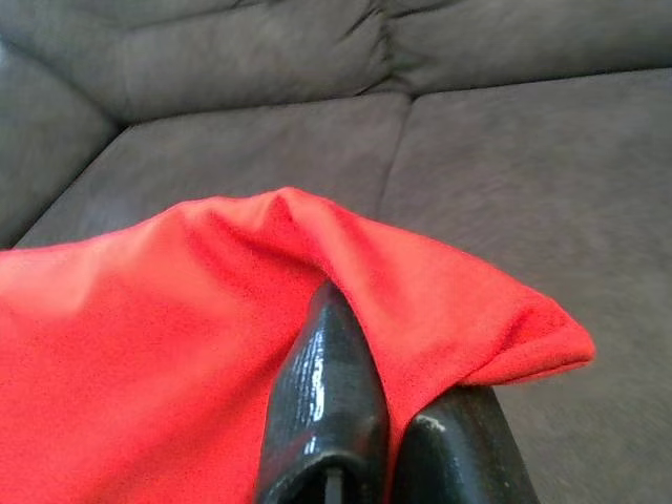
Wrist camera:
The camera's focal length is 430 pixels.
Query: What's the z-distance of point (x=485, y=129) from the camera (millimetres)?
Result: 430
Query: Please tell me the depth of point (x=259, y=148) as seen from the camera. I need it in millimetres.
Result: 513
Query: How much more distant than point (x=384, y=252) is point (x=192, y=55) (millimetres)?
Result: 491
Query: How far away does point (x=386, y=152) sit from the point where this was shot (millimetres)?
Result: 462
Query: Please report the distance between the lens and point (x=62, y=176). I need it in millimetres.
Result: 628
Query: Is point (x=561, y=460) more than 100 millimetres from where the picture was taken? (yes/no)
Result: yes
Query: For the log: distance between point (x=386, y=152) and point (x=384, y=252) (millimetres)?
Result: 401
